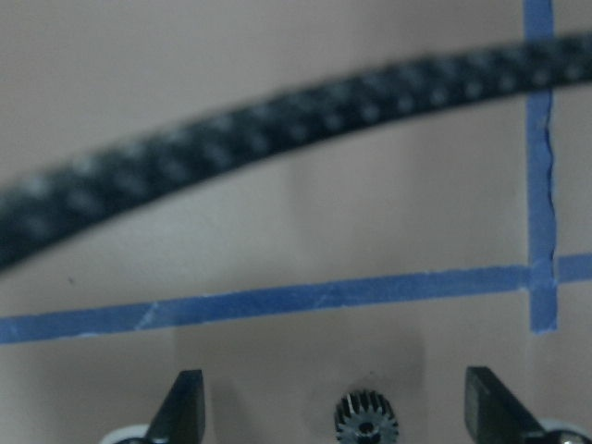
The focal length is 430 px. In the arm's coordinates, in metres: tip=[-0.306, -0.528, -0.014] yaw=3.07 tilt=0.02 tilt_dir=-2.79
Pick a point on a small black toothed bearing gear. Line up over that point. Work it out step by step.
Small black toothed bearing gear: pixel (364, 415)
Spot straight below the gripper: (331, 377)
Error right in the image ≈ 0.011 m
Error up in the image ≈ -0.009 m
Image right, in the arm's axes = (cos(yaw), sin(yaw)) = (cos(3.07), sin(3.07)) = (-0.997, 0.072)
Image up, in the arm's axes = (-sin(yaw), cos(yaw)) = (-0.072, -0.997)
Move = error right * image right + error up * image up = 0.011 * (-0.997, 0.072) + (-0.009) * (-0.072, -0.997) = (-0.010, 0.010) m
Goal = tip + move = (-0.306, -0.528) + (-0.010, 0.010) = (-0.316, -0.518) m
Distance to move = sqrt((-0.010)^2 + 0.010^2) = 0.014 m
Lined up before the move (within 0.02 m)? 0.014 < 0.02, so yes
